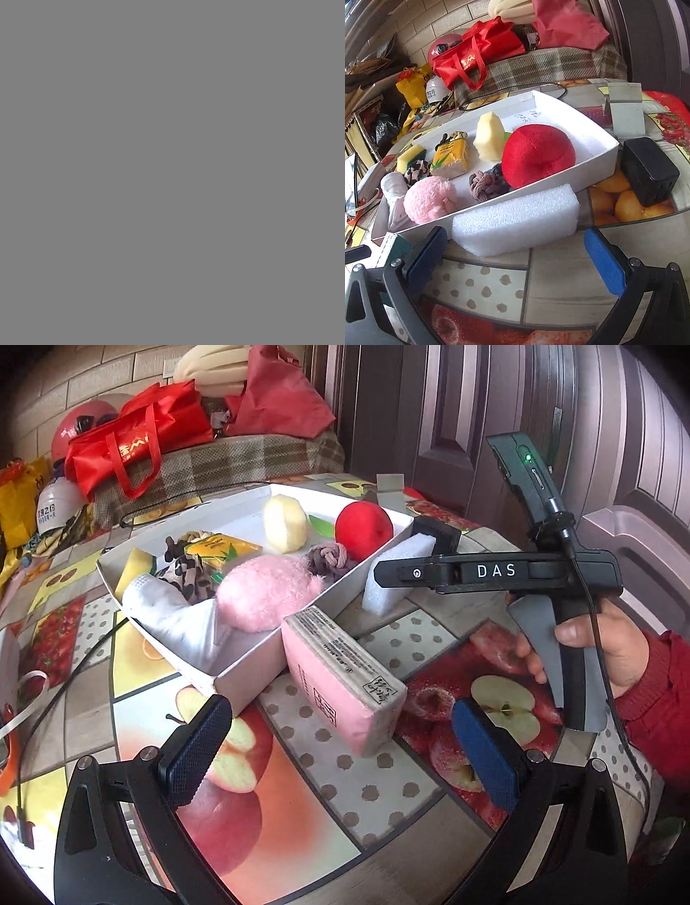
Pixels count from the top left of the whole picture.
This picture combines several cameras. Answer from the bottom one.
> How far is the tissue pack @ column 345, row 680 from where the picture was taken?
(A) 0.215 metres (B) 0.107 metres (C) 0.054 metres
B
> How far is the point at column 287, row 565 from where the picture was taken?
(A) 0.043 metres (B) 0.114 metres (C) 0.070 metres (D) 0.184 metres
D
> How far is the point at column 358, row 670 from where the picture was taken?
(A) 0.072 metres (B) 0.174 metres (C) 0.112 metres
C
